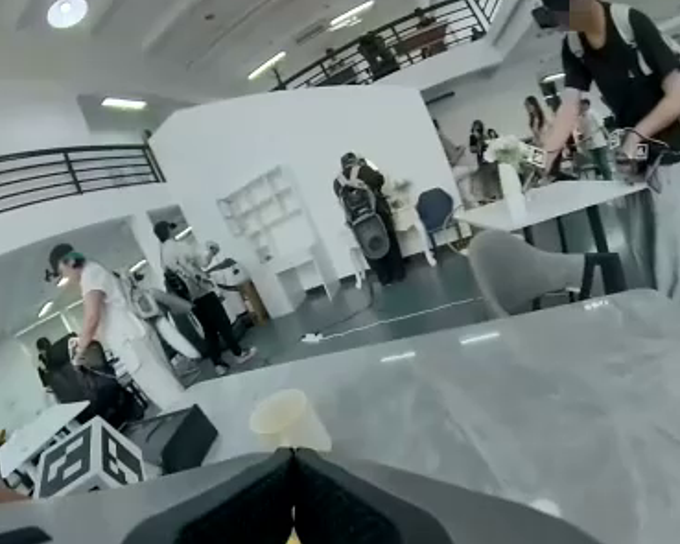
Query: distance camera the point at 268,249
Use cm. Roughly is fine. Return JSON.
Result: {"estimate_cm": 395}
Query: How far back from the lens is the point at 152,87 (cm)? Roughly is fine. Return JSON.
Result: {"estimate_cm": 438}
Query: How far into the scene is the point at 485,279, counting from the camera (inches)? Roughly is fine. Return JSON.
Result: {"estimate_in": 29}
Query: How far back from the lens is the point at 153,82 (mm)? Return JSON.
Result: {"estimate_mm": 4428}
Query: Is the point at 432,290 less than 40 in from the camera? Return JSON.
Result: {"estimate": false}
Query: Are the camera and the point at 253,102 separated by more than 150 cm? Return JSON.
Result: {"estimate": true}
